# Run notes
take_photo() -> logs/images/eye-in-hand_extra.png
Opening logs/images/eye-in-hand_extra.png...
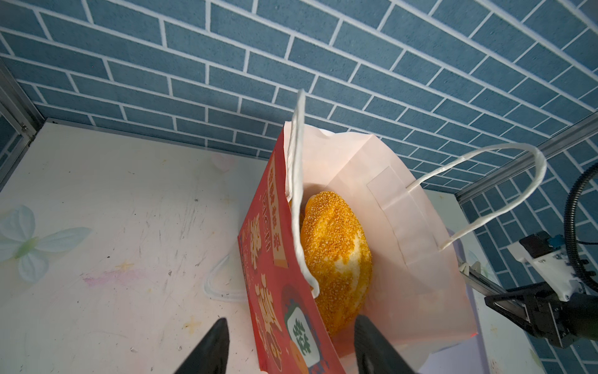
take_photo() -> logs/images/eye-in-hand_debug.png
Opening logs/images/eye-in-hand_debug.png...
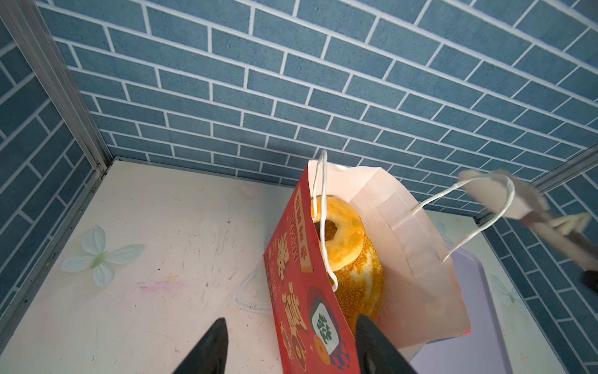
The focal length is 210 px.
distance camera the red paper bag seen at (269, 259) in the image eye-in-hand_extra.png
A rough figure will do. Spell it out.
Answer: Twenty centimetres
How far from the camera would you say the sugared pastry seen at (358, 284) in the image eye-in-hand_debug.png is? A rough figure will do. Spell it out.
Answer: Twenty-six centimetres
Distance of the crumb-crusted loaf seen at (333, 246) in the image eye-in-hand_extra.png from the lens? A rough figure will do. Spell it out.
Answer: Twenty-three centimetres
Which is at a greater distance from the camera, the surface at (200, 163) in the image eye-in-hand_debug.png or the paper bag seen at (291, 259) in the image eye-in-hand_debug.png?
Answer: The surface at (200, 163) in the image eye-in-hand_debug.png
